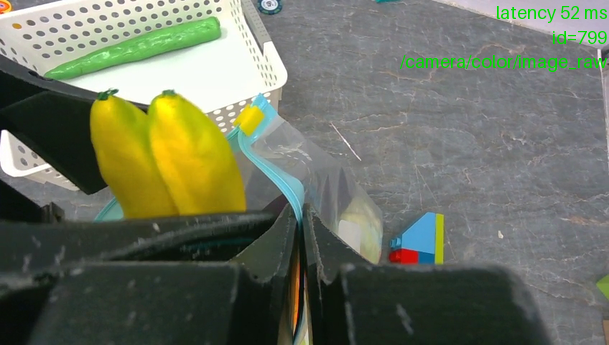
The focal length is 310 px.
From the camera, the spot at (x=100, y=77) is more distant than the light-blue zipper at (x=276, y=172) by twenty-eight centimetres.
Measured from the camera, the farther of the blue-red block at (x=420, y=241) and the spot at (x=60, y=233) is the blue-red block at (x=420, y=241).
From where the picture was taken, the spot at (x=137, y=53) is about forty-two centimetres away.
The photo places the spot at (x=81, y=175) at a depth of seventeen centimetres.
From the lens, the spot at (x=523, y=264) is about thirty-eight centimetres away.
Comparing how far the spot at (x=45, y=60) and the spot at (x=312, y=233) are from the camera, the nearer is the spot at (x=312, y=233).
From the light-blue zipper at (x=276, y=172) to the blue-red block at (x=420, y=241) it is twenty-seven centimetres.
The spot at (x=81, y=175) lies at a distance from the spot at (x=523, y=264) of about forty-six centimetres.
